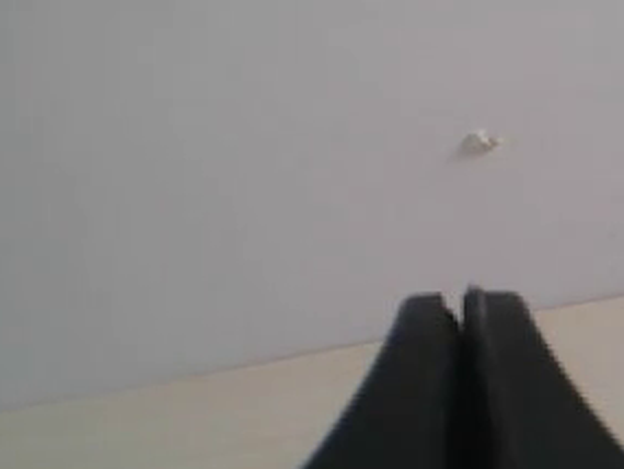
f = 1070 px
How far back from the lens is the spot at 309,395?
76.2 centimeters
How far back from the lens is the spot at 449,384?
9.7 centimeters
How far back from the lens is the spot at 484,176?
77.3 centimeters
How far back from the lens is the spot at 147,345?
81.5 centimeters
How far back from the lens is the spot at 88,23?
71.8 centimeters
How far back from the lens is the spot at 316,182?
77.0 centimeters
